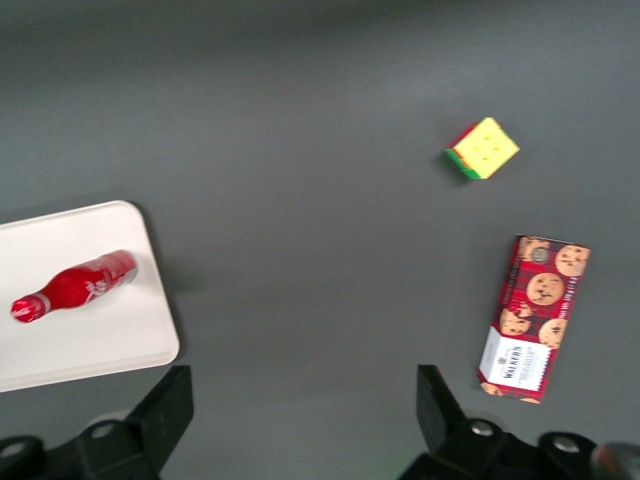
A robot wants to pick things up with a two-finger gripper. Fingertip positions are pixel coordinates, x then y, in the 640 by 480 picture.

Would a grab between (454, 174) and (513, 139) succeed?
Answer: Yes

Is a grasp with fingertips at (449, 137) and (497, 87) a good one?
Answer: No

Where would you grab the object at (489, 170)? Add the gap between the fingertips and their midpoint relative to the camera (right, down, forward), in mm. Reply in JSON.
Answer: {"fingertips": [[470, 183], [485, 115]], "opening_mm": 90, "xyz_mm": [206, -122, 516]}

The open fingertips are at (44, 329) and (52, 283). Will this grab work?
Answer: Yes

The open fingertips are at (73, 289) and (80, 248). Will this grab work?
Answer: No

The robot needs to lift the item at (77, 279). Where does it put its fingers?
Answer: [[28, 287], [58, 311]]

